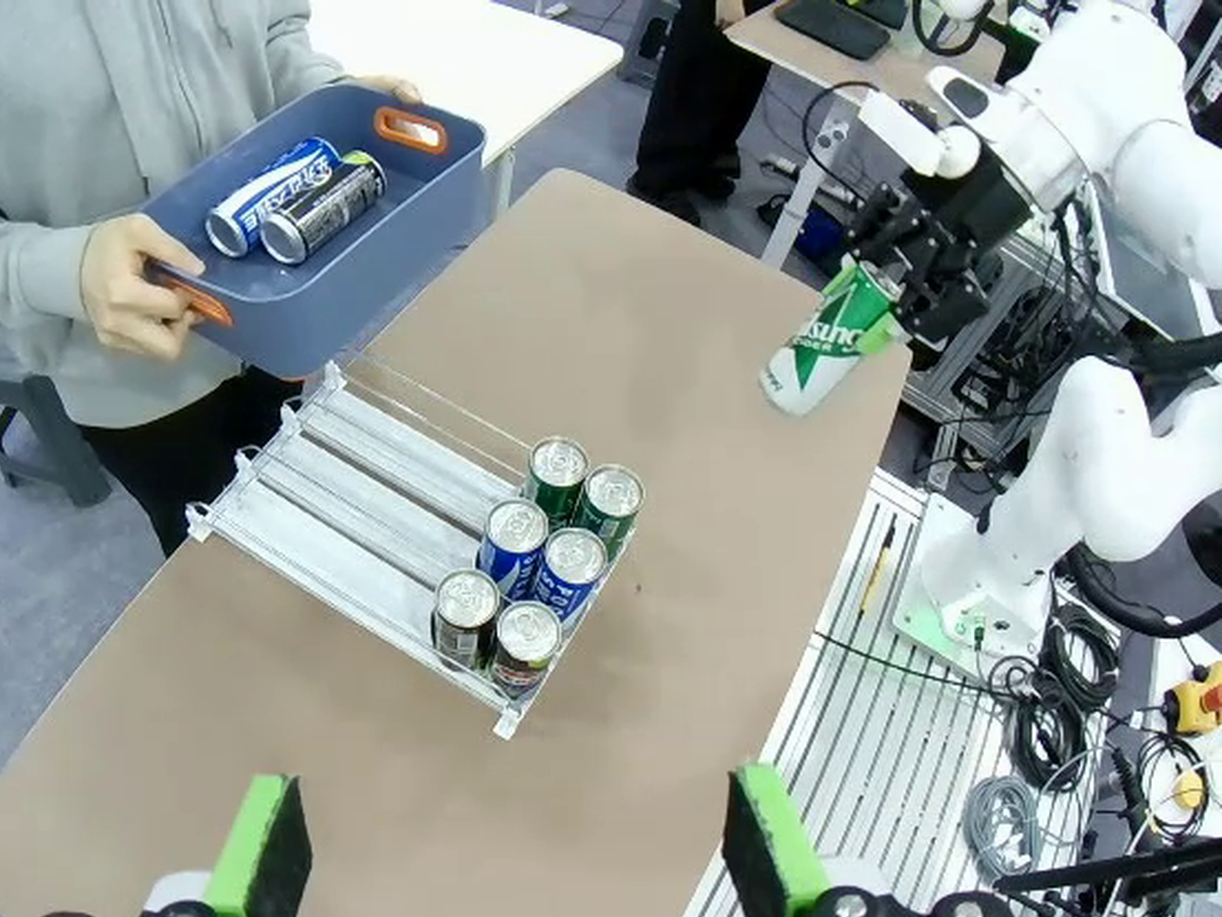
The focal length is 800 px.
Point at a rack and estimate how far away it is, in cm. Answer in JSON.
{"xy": [365, 502], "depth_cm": 79.6}
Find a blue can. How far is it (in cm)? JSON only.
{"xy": [233, 226], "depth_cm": 59.3}
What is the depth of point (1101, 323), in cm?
163.5
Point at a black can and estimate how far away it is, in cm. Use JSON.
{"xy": [467, 597], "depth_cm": 63.4}
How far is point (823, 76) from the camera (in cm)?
147.8
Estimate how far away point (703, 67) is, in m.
1.94
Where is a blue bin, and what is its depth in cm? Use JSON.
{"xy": [277, 314], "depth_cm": 52.5}
